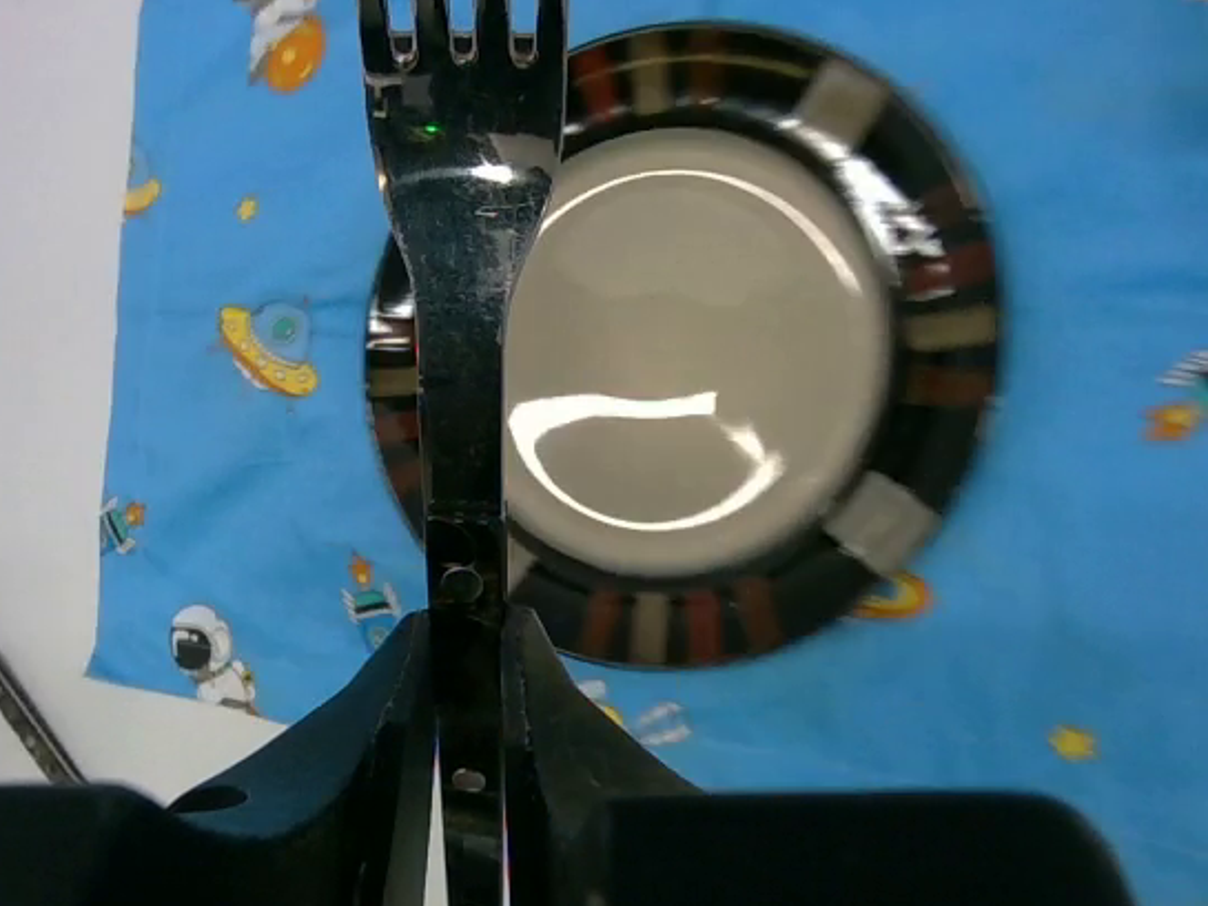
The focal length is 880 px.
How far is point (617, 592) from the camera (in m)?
0.320
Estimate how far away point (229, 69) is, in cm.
39.6
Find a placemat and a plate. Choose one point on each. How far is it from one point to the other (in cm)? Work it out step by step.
Placemat: pixel (1034, 656), depth: about 28.4 cm
Plate: pixel (752, 344), depth: about 30.8 cm
Offset across the image: about 13.7 cm
Depth offset = 30.8 - 28.4 = 2.4 cm
Distance = sqrt(offset across the image^2 + depth offset^2) = sqrt(13.7^2 + 2.4^2) = 13.9 cm
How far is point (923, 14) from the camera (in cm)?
29.0
